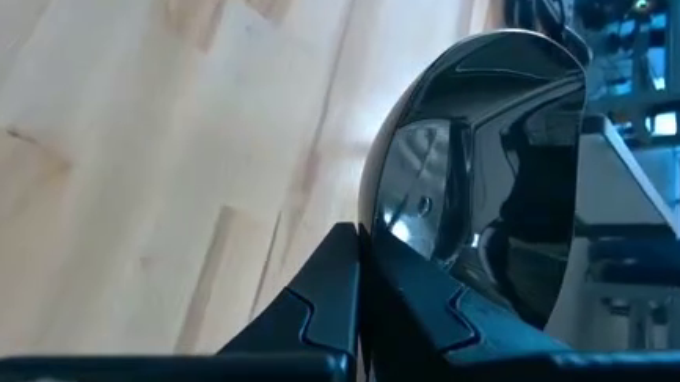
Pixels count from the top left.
Point x=165, y=257 closer than the rounded plate at pixel x=481, y=167?
(A) Yes (B) No
B
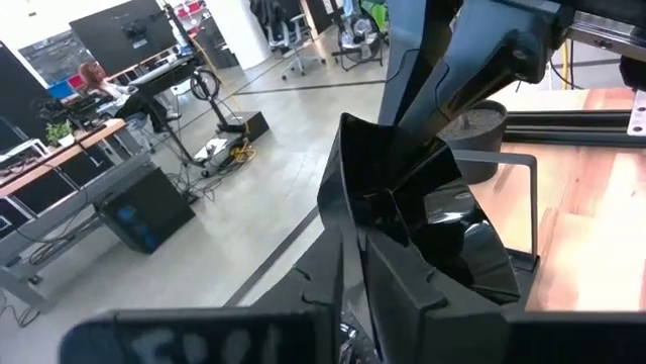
The dish at pixel x=429, y=218 closer than point x=631, y=277?
(A) Yes (B) No
A
